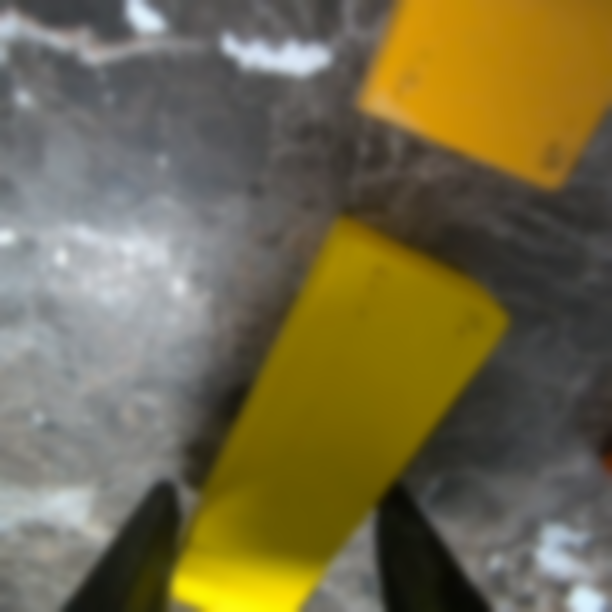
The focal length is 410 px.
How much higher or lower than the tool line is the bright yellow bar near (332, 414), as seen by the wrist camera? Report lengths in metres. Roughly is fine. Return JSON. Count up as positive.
{"up_m": 0.03}
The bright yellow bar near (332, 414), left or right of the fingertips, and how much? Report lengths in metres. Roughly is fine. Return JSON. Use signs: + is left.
{"left_m": -0.01}
